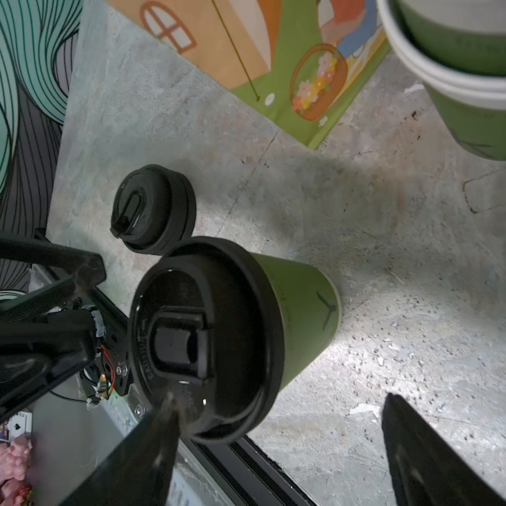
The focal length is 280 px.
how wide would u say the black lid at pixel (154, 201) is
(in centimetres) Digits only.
9.0
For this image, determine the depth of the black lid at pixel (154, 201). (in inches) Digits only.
11.0
